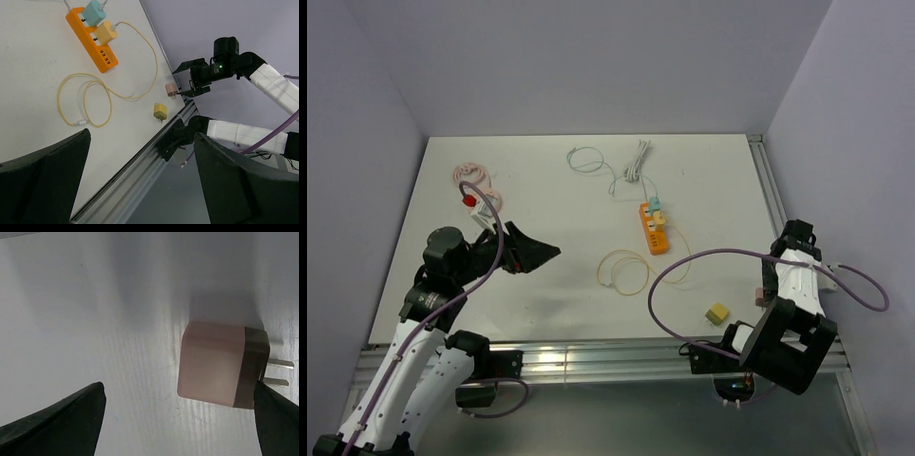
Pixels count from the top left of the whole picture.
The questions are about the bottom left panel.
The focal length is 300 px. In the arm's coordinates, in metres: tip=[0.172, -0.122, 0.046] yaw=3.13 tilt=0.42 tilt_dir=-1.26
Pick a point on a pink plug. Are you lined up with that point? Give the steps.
Pink plug: pixel (222, 364)
Going straight down, the gripper lands at: (183, 375)
Gap right in the picture ≈ 0.021 m
Gap up in the picture ≈ 0.010 m
Picture right, in the arm's axes = (cos(yaw), sin(yaw)) = (cos(3.13), sin(3.13)) = (-1.000, 0.012)
Picture up, in the arm's axes = (-sin(yaw), cos(yaw)) = (-0.012, -1.000)
Move = gap right · picture right + gap up · picture up = 0.021 · (-1.000, 0.012) + 0.010 · (-0.012, -1.000) = (-0.021, -0.010) m
Target = tip + move = (0.172, -0.122) + (-0.021, -0.010) = (0.151, -0.132) m
Distance to move = √((-0.021)² + (-0.010)²) = 0.023 m
Lined up (within 0.02 m)? 0.023 ≥ 0.02, so no
